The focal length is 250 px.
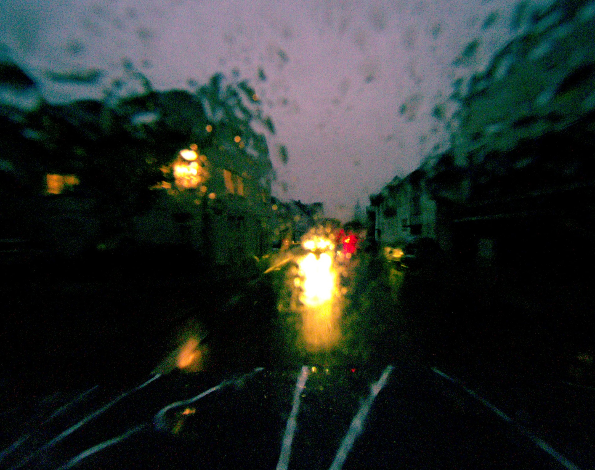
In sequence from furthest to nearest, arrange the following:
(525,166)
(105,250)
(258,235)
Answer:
(258,235)
(105,250)
(525,166)

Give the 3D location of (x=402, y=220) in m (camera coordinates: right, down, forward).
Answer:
(11.50, -1.53, 27.14)

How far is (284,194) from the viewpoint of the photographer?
7916 centimetres

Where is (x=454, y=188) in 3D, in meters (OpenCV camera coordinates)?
(8.51, -2.52, 13.39)

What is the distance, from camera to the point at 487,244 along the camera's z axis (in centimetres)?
1089

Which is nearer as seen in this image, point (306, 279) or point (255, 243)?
point (306, 279)

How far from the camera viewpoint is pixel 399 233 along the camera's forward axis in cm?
2842

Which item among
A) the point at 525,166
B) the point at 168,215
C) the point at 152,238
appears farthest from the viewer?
the point at 168,215

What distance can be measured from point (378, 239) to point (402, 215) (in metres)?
13.8

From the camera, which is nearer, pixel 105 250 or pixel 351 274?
pixel 351 274

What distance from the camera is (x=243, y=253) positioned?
1591 cm

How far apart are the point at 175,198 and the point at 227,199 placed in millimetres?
2477

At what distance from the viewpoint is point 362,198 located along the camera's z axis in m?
34.6

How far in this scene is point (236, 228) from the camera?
14.7 m

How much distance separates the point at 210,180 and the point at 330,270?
728cm

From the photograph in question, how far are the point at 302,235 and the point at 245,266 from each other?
62126 millimetres

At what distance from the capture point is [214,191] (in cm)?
1239

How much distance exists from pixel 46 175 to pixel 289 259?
1539 cm

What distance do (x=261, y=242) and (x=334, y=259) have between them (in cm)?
561

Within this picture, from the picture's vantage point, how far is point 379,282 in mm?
8897

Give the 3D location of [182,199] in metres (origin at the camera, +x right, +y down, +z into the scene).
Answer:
(-5.72, -1.73, 12.71)

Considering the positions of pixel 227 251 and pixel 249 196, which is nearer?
pixel 227 251

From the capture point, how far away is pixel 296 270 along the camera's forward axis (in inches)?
515
